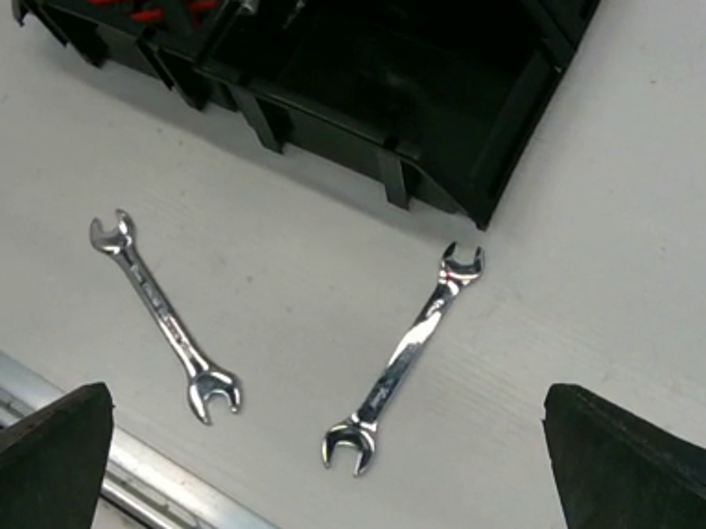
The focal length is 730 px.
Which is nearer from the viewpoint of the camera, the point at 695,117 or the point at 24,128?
the point at 695,117

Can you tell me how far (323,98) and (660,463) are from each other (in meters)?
0.394

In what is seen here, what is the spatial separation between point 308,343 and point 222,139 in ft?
0.483

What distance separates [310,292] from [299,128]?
95 millimetres

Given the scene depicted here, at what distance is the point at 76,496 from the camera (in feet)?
0.417

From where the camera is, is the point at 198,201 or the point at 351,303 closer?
the point at 351,303

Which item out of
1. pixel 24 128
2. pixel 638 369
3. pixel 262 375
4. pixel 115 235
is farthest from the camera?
pixel 24 128

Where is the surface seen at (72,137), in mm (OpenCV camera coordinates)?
(-187, -85, 481)

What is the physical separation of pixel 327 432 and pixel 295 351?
5.0cm

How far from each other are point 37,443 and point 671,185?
0.392 metres

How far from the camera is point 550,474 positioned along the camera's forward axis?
0.379 m

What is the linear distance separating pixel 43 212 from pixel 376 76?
233mm

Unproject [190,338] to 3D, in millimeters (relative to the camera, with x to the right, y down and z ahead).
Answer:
(-96, 44, 427)

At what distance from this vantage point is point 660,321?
0.396m

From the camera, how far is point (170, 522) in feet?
1.303

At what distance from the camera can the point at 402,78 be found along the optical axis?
0.461 metres

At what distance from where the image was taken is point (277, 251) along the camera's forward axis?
438 millimetres

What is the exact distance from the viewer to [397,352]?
1.339 feet

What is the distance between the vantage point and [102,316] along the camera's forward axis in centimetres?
43.9

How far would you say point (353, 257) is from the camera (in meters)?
0.430

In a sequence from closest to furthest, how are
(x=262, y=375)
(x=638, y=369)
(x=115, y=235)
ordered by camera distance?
(x=638, y=369), (x=262, y=375), (x=115, y=235)

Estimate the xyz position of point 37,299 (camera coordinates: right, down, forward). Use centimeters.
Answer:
(-19.8, 2.2, 44.8)

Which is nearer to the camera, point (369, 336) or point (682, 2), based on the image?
point (369, 336)
